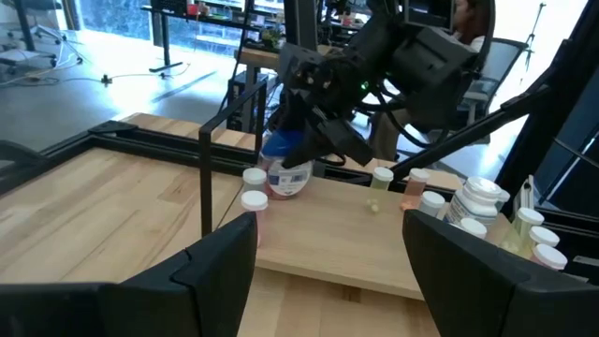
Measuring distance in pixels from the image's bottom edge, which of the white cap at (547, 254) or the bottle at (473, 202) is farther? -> The bottle.
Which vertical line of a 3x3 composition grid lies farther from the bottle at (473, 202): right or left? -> Left.
